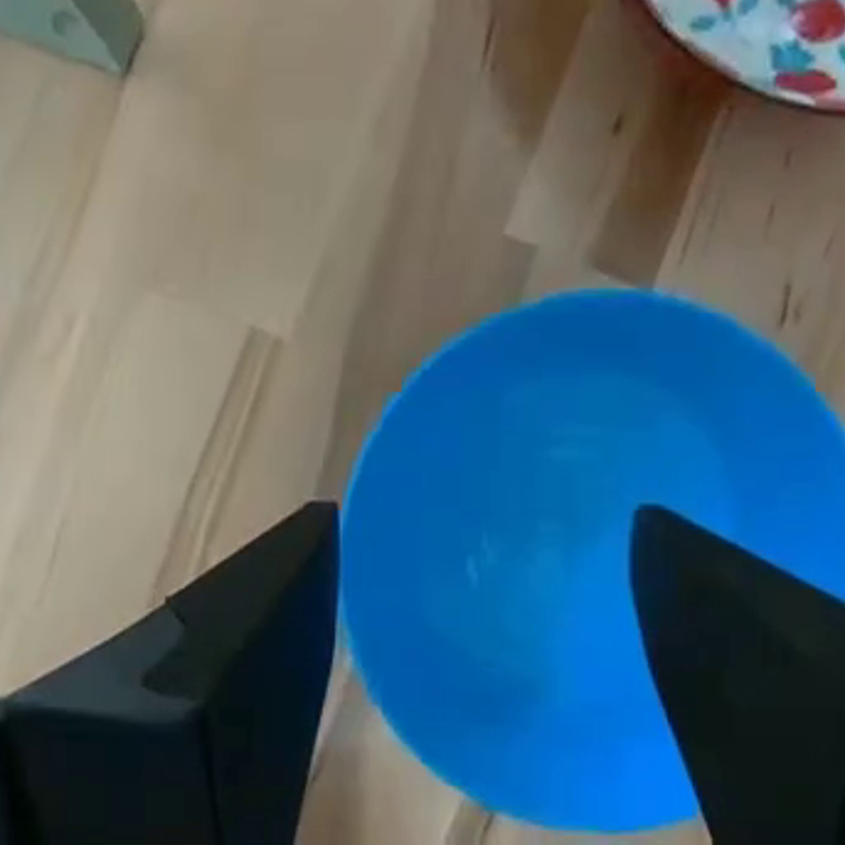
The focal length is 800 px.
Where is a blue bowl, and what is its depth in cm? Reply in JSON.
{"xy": [604, 402], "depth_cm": 20.8}
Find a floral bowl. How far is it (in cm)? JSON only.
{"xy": [841, 33], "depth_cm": 20.9}
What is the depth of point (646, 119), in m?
0.221
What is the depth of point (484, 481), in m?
0.207
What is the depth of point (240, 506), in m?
0.218
